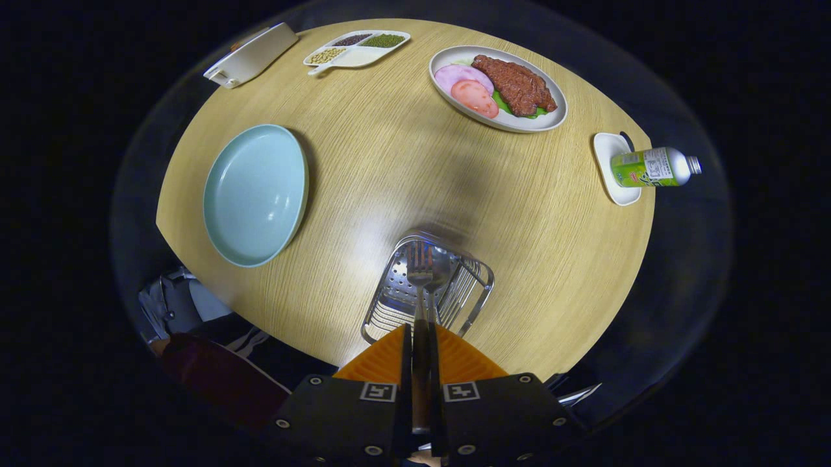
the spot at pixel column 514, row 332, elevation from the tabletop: 0.0 centimeters
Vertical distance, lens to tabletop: 23.7 centimeters
